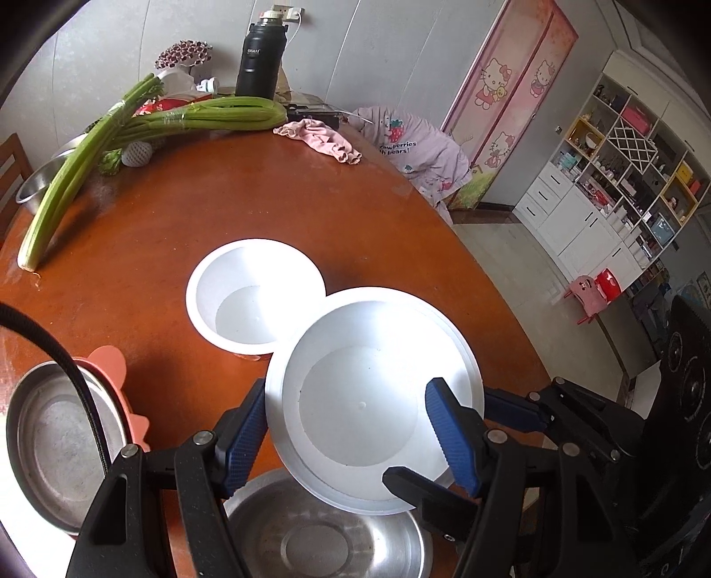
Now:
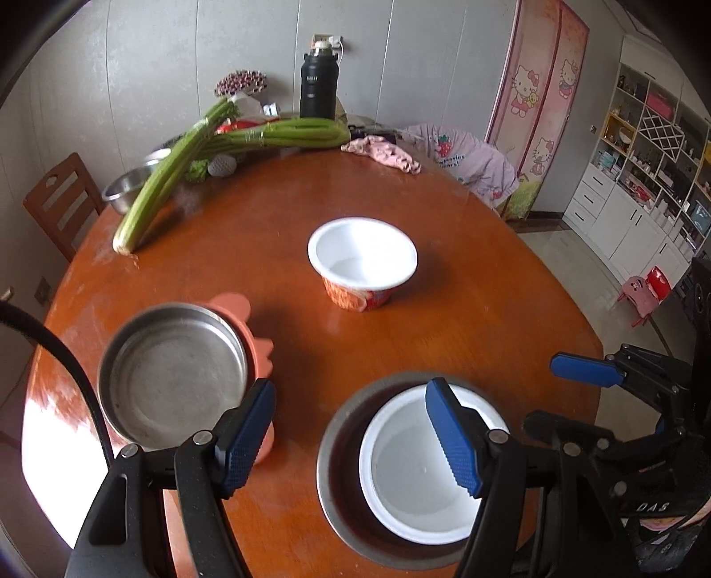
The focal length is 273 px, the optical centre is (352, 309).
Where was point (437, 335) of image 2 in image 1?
hidden
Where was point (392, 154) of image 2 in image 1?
[329, 140]
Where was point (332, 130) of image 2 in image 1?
[265, 111]
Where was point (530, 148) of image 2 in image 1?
[488, 140]
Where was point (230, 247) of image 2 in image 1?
[122, 267]
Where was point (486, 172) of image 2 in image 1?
[437, 161]
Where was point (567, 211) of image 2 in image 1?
[519, 205]
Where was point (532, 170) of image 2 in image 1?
[487, 162]
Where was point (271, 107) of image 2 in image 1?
[209, 82]
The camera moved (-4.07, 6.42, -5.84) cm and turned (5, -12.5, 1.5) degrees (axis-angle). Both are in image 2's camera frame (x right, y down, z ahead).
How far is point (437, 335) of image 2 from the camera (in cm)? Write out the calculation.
Same point in image 1: hidden, so can't triangulate
Estimated depth ≈ 27.8 cm
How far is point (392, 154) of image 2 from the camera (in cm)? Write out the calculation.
Same point in image 1: (329, 140)
Lens distortion: too large to triangulate
Estimated depth ≈ 55.5 cm
